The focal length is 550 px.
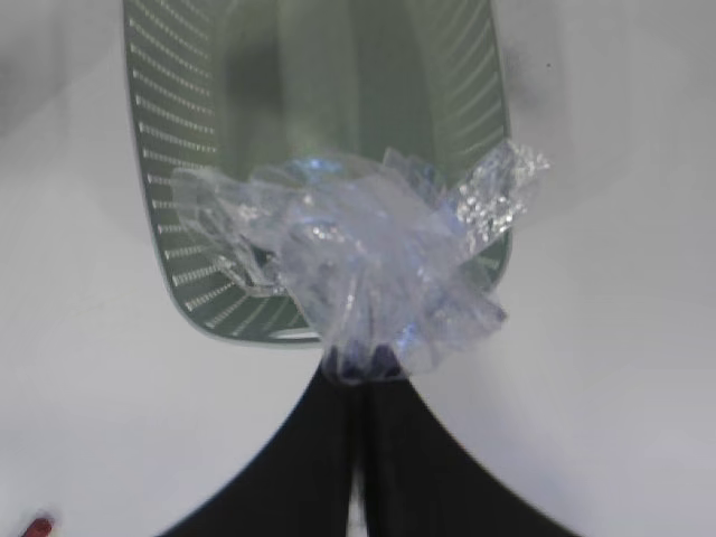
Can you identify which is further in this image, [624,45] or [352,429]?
[624,45]

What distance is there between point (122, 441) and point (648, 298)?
1.031ft

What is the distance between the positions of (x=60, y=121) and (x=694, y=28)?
1.201ft

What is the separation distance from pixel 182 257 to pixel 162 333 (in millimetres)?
99

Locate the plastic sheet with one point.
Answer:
(358, 263)

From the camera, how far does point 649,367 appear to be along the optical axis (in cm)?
31.3

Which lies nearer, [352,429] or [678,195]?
[352,429]

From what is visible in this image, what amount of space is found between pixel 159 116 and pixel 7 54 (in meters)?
0.134

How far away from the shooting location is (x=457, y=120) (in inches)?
11.73

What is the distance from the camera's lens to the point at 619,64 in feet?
1.022

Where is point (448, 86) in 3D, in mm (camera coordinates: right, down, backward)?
(48, -89, -305)

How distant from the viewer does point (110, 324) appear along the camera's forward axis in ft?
1.065

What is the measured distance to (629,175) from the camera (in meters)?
0.312

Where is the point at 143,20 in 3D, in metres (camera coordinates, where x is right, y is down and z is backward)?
(-0.104, -0.109, -0.265)

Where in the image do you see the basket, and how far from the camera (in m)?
(180, 134), 0.282 m

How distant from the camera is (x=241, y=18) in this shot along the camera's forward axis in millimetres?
319

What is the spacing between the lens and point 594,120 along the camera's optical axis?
12.30 inches

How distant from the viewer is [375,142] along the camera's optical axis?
0.317 m
